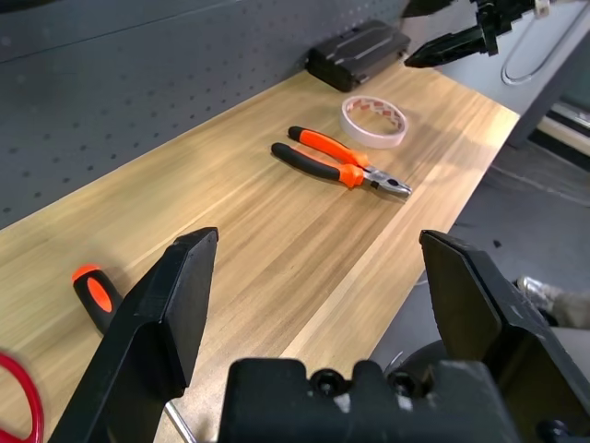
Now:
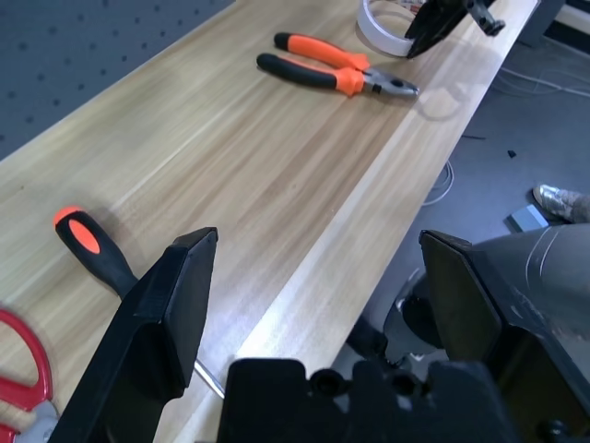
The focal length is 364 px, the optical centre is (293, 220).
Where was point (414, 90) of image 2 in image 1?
[407, 190]
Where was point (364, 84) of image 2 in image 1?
[364, 179]
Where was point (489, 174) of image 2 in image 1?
hidden
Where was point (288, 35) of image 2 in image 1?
[301, 129]
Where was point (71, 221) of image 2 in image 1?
[89, 279]
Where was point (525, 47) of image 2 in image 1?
[511, 148]
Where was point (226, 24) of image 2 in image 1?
[247, 113]
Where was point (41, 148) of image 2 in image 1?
[69, 205]
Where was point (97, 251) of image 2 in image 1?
[109, 310]
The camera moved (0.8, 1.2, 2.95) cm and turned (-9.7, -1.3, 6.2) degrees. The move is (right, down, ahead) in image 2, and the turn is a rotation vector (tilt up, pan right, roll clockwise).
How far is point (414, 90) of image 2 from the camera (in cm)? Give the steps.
Same point in image 1: (407, 190)
Lens distortion: small
Corrected for the turn = (407, 190) rotated by (9.7, 1.3, -6.2) degrees = (412, 113)
Parallax in y = 113 - 90 = 23 px
Pixels from centre = 113 - 220 = -107 px
Depth = (focal length * move down - pixels from centre * move ahead) / parallax = (364 * 1.2 - (-107) * 2.95) / 23 = (436.8 - (-315.65)) / 23 = 752.45 / 23 = 32.7 cm
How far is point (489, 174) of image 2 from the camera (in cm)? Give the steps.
Same point in image 1: hidden, so can't triangulate
Estimated depth ~ 109.3 cm
